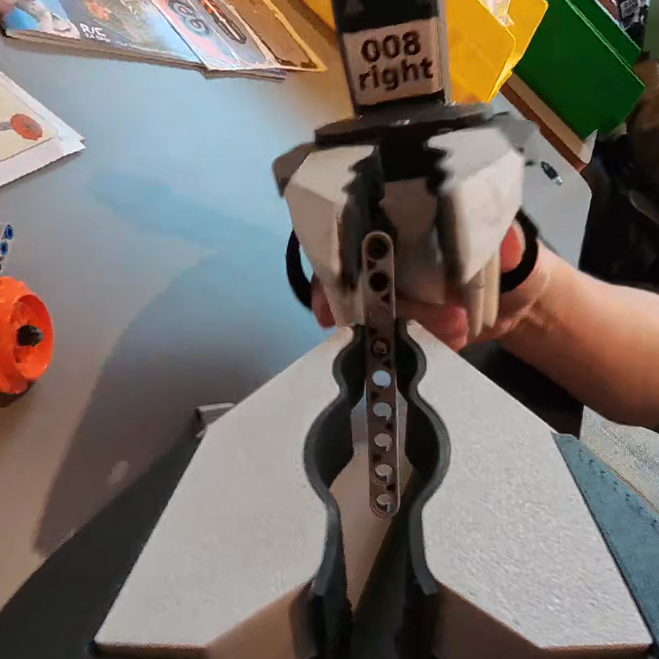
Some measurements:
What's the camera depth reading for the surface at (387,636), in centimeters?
21.4
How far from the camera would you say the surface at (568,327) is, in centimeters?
34.4
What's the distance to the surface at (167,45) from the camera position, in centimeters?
38.1
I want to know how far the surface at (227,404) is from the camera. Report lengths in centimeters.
25.0
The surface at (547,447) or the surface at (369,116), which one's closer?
surface at (547,447)
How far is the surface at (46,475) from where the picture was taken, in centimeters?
20.5
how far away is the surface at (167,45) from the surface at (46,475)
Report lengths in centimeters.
28.6
